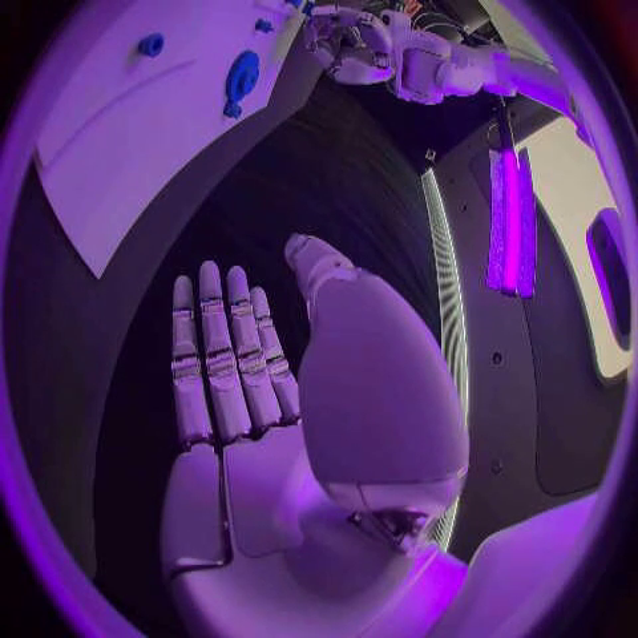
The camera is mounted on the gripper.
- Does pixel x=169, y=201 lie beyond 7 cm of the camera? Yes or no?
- Yes.
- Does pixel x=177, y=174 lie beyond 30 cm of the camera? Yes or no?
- No.
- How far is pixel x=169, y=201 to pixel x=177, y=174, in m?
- 0.033 m.
